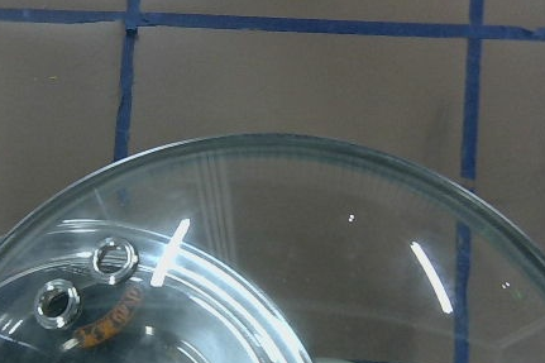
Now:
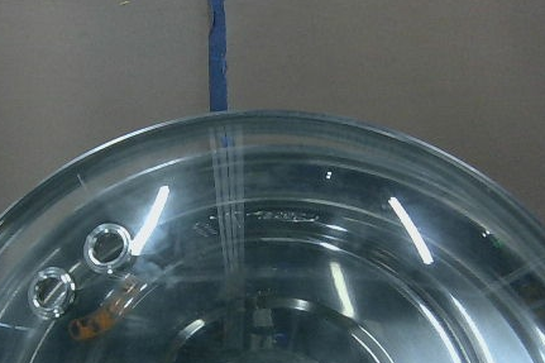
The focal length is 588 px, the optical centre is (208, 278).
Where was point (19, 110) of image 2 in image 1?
out of view
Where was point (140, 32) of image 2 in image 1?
[64, 102]
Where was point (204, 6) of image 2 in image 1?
[115, 89]
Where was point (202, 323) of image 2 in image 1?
[76, 339]
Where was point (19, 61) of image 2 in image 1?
out of view
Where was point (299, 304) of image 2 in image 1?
[150, 331]
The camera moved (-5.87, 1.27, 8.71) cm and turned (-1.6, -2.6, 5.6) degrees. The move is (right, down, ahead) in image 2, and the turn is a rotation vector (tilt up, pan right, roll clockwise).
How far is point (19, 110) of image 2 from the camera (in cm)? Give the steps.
In image 1: out of view, so can't triangulate
Depth ≈ 34.7 cm
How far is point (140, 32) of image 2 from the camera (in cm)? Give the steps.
In image 1: (64, 102)
Lens distortion: small
Without the rotation = (64, 102) rotated by (1.6, 2.6, -5.6) degrees = (74, 100)
Disparity in y = 100 - 32 = 68 px
Pixels from centre = 100 - 278 = -178 px
Depth = (focal length × move down - pixels from centre × move ahead) / disparity = (588 × 1.27 - (-178) × 8.71) / 68 = (746.76 - (-1550.38)) / 68 = 2297.14 / 68 = 33.8 cm
